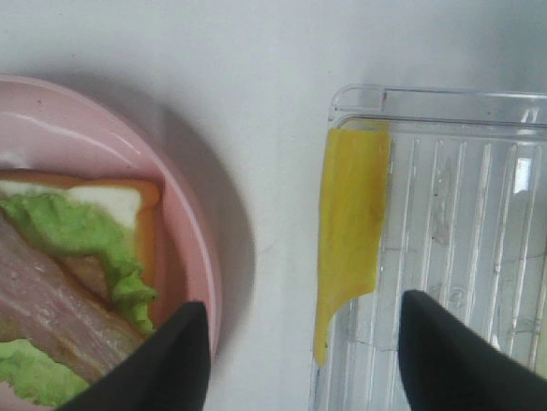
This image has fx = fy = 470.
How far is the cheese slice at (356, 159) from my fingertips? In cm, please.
It's 9.0 centimeters.
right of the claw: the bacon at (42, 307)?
No
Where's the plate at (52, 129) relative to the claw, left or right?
Left.
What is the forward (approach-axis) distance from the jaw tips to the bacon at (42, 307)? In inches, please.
Approximately 3.8 inches.
